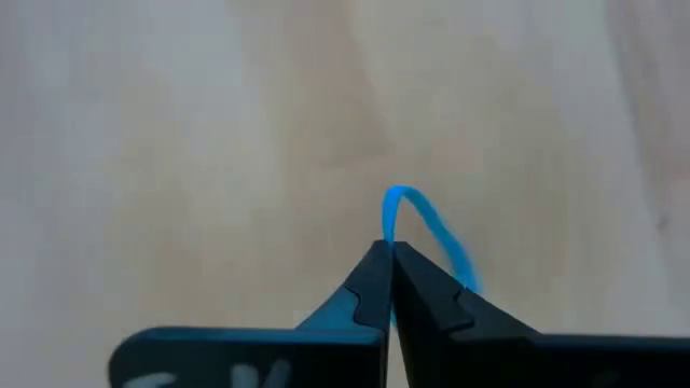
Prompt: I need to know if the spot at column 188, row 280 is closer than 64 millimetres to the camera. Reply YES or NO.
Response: NO.

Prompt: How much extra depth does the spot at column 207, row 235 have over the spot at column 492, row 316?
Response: ~77 millimetres.

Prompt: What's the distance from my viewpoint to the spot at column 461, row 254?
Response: ~135 millimetres.

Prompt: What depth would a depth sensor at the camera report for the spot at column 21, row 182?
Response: ~143 millimetres.

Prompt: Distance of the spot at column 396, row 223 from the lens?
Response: ~136 millimetres.

